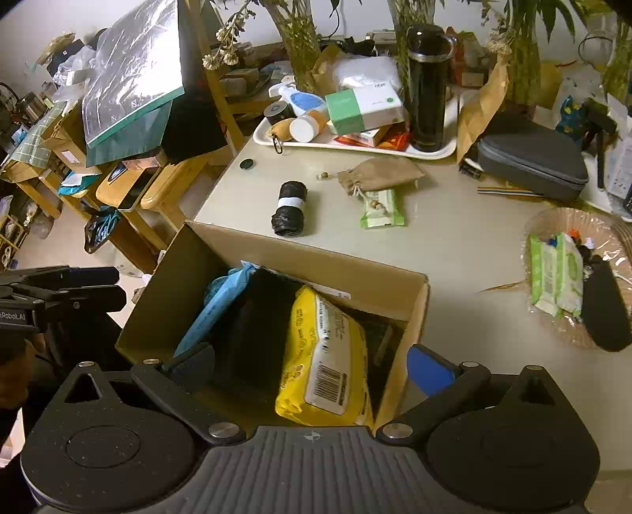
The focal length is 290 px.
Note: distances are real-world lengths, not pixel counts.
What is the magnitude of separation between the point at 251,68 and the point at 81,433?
1.236 m

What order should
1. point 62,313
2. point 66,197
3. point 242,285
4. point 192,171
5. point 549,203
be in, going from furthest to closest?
point 66,197 > point 192,171 > point 549,203 > point 242,285 > point 62,313

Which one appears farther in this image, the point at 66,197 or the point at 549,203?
the point at 66,197

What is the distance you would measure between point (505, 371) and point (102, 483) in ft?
1.312

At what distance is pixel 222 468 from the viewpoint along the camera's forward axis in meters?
0.044

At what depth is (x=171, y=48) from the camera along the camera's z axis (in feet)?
1.727

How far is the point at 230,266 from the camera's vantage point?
345mm

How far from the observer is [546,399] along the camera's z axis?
60 millimetres

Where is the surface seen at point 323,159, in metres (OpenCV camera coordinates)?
(0.021, -0.220, 0.539)

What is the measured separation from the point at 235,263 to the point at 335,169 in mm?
293

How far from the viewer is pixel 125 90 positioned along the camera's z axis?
0.598m

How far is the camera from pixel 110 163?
2.762 ft

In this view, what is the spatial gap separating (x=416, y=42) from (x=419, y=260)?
0.328m

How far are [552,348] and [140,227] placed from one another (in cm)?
125.8

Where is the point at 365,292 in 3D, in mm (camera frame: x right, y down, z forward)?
(48, 16, 269)

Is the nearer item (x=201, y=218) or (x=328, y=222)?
(x=328, y=222)

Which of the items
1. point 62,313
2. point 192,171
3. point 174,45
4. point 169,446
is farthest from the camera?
point 192,171

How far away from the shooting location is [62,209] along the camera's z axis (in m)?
1.829

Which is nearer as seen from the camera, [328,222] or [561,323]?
[561,323]

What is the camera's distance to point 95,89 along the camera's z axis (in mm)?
629

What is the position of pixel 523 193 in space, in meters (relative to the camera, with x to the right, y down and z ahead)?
(0.352, -0.135, 0.390)

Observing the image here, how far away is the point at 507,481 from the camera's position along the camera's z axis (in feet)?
0.114

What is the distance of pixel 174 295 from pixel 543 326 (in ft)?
1.551
